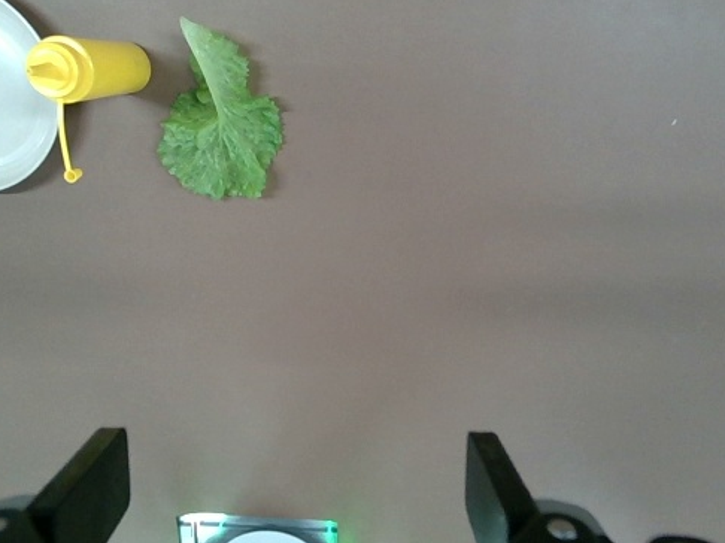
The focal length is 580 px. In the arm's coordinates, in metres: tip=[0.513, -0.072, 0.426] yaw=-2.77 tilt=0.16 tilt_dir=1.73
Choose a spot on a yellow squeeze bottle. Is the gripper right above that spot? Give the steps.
Yellow squeeze bottle: pixel (91, 70)
Spot straight below the gripper: (339, 179)
Offset right in the picture ≈ -0.177 m
Offset up in the picture ≈ 0.107 m
Picture right, in the arm's axes = (cos(yaw), sin(yaw)) = (cos(-2.77), sin(-2.77)) = (-0.932, -0.363)
Picture up, in the arm's axes = (-sin(yaw), cos(yaw)) = (0.363, -0.932)
Move = offset right × picture right + offset up × picture up = -0.177 × (-0.932, -0.363) + 0.107 × (0.363, -0.932) = (0.204, -0.035) m
Target = tip + move = (0.513, -0.072) + (0.204, -0.035) = (0.717, -0.107) m
Distance to move = √(0.204² + (-0.035)²) = 0.207 m
Lined up (within 0.02 m)? 0.207 ≥ 0.02, so no
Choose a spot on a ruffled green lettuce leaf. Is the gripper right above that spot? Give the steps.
Ruffled green lettuce leaf: pixel (218, 129)
Spot straight below the gripper: (339, 179)
Offset right in the picture ≈ -0.114 m
Offset up in the picture ≈ 0.053 m
Picture right, in the arm's axes = (cos(yaw), sin(yaw)) = (cos(-2.77), sin(-2.77)) = (-0.932, -0.363)
Picture up, in the arm's axes = (-sin(yaw), cos(yaw)) = (0.363, -0.932)
Move = offset right × picture right + offset up × picture up = -0.114 × (-0.932, -0.363) + 0.053 × (0.363, -0.932) = (0.125, -0.008) m
Target = tip + move = (0.513, -0.072) + (0.125, -0.008) = (0.638, -0.080) m
Distance to move = √(0.125² + (-0.008)²) = 0.125 m
Lined up (within 0.02 m)? 0.125 ≥ 0.02, so no
